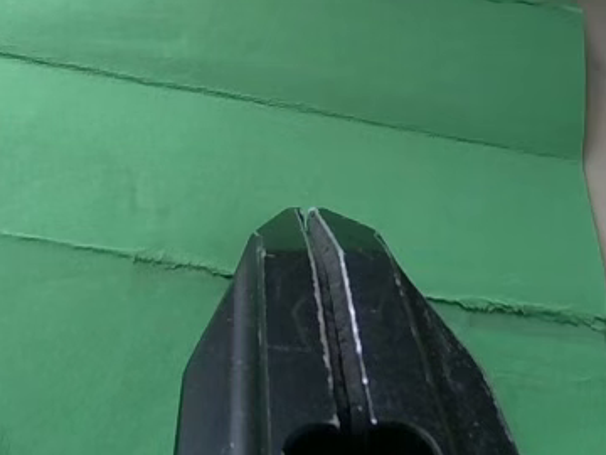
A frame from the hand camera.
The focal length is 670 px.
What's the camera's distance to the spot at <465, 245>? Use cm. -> About 11.1 cm
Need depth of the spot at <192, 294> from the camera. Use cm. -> About 9.6 cm
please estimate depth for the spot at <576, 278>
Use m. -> About 0.111 m
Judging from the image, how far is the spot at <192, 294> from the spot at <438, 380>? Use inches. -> About 1.7 in
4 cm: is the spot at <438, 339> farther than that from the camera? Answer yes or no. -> Yes
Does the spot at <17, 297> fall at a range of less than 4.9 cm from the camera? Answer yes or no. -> No
